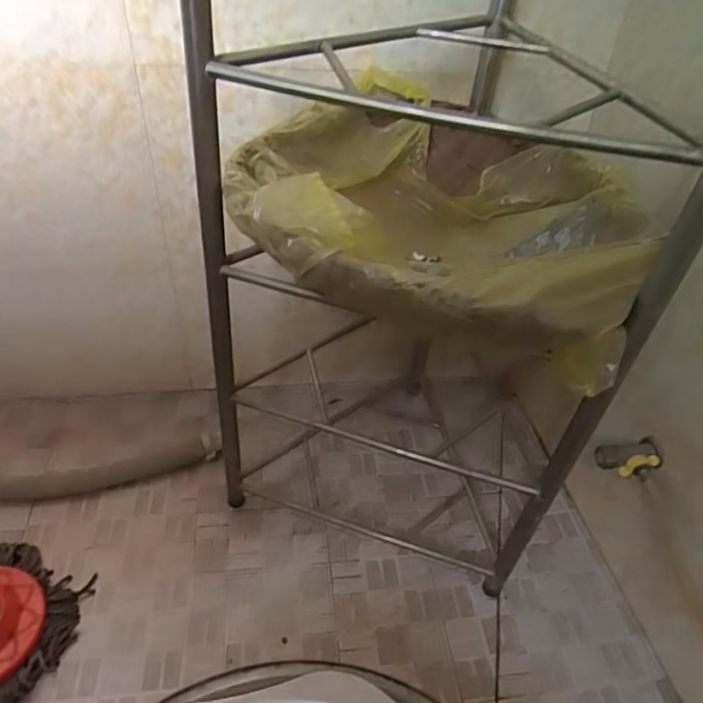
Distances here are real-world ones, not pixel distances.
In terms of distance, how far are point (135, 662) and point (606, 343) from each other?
26.63 inches

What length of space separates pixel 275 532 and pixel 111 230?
52.2cm

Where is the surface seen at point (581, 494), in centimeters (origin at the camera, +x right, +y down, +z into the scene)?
(38.7, 24.1, 92.5)

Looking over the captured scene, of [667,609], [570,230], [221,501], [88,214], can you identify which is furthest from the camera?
[221,501]

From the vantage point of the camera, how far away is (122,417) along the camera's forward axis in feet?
3.247

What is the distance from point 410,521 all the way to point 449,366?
1.277ft

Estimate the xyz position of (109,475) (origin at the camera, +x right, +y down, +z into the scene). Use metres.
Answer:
(-0.395, 0.201, 0.898)

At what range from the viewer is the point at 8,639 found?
0.669 meters

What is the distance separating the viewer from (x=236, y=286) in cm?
90.7

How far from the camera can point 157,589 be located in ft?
2.536

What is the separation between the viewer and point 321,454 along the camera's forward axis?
96.2 cm

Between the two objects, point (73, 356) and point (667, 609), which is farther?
point (73, 356)

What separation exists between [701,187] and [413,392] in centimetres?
75.8

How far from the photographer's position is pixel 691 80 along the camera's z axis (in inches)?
28.35

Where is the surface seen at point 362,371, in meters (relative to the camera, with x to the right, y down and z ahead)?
(0.021, 0.039, 1.065)

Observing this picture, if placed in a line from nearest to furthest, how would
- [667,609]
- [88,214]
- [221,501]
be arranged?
1. [667,609]
2. [88,214]
3. [221,501]

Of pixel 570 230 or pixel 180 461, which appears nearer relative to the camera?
pixel 570 230

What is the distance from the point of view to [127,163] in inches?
30.48

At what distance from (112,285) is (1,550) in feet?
1.378

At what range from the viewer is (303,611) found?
0.767 m

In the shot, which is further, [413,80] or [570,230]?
[413,80]

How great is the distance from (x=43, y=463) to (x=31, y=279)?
299 millimetres

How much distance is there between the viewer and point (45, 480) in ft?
2.878
